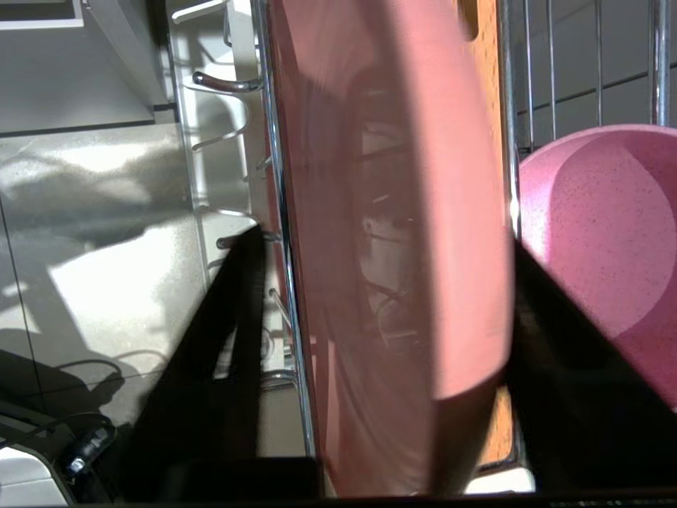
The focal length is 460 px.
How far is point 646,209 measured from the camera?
0.23 metres

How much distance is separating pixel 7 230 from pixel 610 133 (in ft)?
2.49

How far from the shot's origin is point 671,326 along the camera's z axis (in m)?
0.22

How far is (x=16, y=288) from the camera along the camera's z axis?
2.201 ft

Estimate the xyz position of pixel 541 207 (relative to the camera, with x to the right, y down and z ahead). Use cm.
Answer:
(11.4, -2.6, 26.1)

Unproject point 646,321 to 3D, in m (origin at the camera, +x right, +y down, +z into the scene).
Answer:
(0.154, 0.034, 0.233)

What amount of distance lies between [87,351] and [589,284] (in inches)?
27.26

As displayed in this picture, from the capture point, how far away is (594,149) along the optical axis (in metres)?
0.23

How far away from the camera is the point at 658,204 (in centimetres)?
22.4

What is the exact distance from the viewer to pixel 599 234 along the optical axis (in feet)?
0.81

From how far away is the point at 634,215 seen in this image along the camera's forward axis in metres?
0.23

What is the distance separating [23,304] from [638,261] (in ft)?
2.51

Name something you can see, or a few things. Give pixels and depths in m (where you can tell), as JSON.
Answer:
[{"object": "pink plate", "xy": [392, 212]}, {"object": "pink bowl", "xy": [645, 262], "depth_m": 0.233}]

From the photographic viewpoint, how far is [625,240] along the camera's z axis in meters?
0.24
